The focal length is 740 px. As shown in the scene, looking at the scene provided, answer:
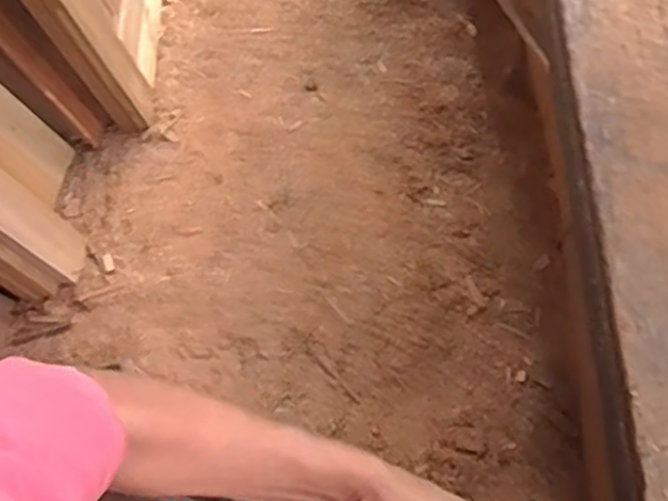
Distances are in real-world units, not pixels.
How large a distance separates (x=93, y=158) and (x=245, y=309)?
0.504m

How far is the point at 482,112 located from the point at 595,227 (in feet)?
2.519

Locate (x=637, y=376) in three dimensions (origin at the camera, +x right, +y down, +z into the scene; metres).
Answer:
(0.359, 0.148, 0.899)

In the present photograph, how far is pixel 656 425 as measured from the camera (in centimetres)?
88.0

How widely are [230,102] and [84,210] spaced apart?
43.1 centimetres

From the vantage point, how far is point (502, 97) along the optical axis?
1.700m

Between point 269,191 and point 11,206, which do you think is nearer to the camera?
point 11,206

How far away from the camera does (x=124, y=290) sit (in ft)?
4.937

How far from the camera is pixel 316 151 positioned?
5.661 ft

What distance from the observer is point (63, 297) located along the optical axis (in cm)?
150.4

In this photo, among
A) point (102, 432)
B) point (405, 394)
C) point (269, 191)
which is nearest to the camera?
point (102, 432)

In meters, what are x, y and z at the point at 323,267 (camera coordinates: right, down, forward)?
(-0.024, 0.034, 1.582)

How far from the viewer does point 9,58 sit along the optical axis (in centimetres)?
141.1

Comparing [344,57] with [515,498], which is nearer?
[515,498]

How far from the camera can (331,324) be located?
153.7 cm

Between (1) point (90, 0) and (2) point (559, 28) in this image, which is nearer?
(2) point (559, 28)

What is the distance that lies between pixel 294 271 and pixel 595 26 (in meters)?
0.776

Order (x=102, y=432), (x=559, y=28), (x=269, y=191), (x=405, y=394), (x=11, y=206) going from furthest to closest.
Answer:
(x=269, y=191) > (x=405, y=394) > (x=11, y=206) > (x=559, y=28) > (x=102, y=432)

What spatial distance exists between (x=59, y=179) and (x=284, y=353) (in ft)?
2.046

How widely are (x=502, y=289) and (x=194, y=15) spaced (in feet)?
3.293

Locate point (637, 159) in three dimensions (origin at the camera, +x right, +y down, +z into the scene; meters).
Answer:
(0.408, -0.124, 1.003)

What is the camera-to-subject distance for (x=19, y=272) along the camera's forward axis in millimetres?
1416

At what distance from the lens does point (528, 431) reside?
4.858 ft
